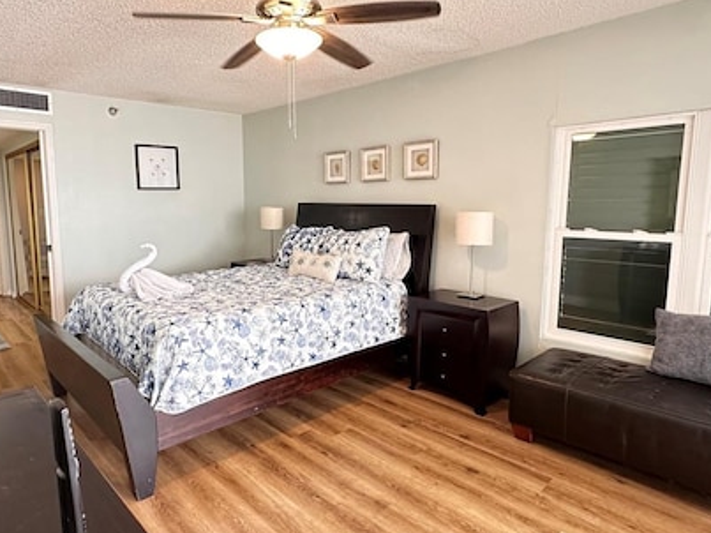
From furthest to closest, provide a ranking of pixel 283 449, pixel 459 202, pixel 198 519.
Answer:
1. pixel 459 202
2. pixel 283 449
3. pixel 198 519

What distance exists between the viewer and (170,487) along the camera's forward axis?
2261 millimetres

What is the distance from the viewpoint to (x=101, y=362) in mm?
2226

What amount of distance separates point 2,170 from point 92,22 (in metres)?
5.25

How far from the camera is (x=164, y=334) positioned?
225cm

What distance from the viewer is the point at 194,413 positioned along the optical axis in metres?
2.42

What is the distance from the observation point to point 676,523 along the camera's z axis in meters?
2.21

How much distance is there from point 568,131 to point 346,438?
245cm

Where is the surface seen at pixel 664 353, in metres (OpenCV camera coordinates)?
(1.67, 0.47, 2.72)

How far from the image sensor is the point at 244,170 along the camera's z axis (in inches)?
220

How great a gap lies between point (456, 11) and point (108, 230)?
373 cm

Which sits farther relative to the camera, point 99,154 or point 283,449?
point 99,154

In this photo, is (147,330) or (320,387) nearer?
(147,330)

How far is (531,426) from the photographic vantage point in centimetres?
276

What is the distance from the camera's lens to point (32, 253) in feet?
18.5

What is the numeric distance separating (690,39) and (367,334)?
2518 millimetres

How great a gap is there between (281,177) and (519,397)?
3.44m

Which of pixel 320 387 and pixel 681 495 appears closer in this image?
pixel 681 495

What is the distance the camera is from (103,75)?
3.56m

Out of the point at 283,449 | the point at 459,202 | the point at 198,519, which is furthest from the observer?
the point at 459,202

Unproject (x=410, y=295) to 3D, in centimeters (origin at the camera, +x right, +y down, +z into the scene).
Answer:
(40, 22, 361)

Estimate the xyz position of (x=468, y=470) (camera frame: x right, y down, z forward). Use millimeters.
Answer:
(577, 1067, 2530)

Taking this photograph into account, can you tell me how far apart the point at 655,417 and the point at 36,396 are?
2.58 m
